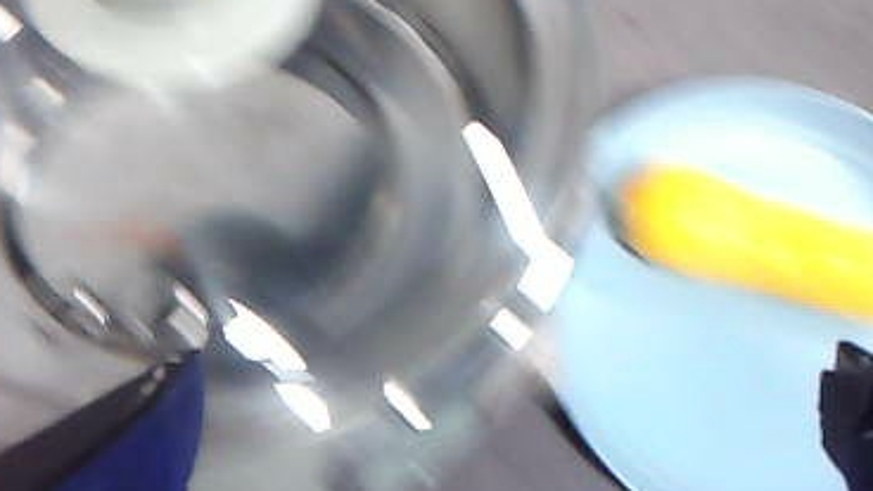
Measured from the fingertips, the lid at (162, 39) is 0.16 meters away.
